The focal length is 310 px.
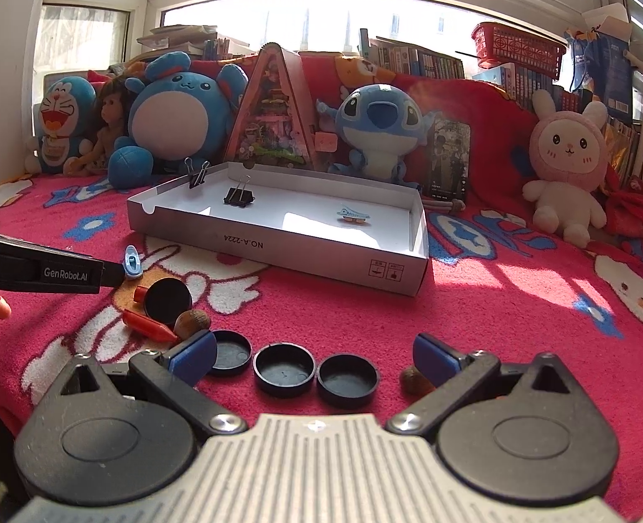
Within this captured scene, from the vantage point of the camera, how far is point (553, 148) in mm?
407

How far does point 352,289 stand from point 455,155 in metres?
0.410

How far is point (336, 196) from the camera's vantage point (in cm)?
44.5

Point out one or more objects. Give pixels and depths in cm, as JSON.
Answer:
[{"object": "black caps", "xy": [285, 368], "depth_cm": 16.2}]

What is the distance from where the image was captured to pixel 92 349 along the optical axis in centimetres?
14.8

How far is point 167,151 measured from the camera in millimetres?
478

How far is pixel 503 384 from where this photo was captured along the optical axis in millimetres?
77

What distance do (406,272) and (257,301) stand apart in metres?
0.113

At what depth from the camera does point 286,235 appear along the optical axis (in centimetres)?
24.5

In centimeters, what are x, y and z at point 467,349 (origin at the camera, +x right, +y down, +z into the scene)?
(9.9, 5.9, 18.9)

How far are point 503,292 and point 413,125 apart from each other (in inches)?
12.24

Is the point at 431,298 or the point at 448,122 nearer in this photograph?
the point at 431,298

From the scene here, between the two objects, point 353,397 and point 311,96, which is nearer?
point 353,397

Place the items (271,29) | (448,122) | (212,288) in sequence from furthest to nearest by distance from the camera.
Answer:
(271,29) → (448,122) → (212,288)

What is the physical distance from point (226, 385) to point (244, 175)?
0.383 metres

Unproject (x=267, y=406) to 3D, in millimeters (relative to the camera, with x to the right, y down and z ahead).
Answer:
(-27, 73, 143)

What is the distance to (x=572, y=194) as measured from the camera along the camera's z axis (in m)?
0.400

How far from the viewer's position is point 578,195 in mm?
395
